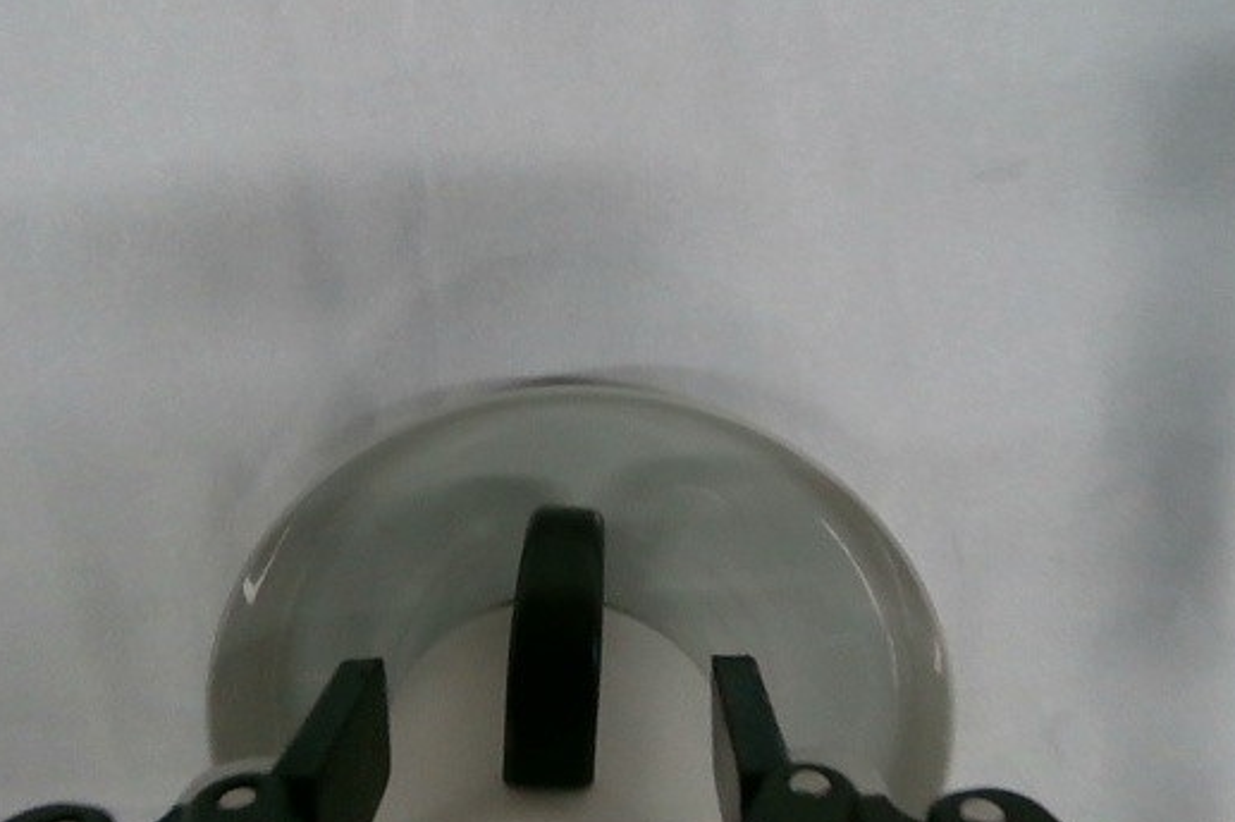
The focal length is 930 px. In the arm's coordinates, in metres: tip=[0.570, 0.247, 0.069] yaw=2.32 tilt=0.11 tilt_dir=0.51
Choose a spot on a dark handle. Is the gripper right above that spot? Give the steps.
Dark handle: at (550, 641)
Where the gripper would land: (547, 698)
Gap right in the image ≈ 0.001 m
Gap up in the image ≈ 0.011 m
Image right, in the arm's axes = (cos(yaw), sin(yaw)) = (cos(2.32), sin(2.32)) = (-0.681, 0.732)
Image up, in the arm's axes = (-sin(yaw), cos(yaw)) = (-0.732, -0.681)
Move = gap right * image right + gap up * image up = 0.001 * (-0.681, 0.732) + 0.011 * (-0.732, -0.681) = (-0.009, -0.007) m
Target = tip + move = (0.570, 0.247) + (-0.009, -0.007) = (0.561, 0.240) m
Distance to move = sqrt((-0.009)^2 + (-0.007)^2) = 0.011 m
Lined up (within 0.02 m)? 0.011 < 0.02, so yes
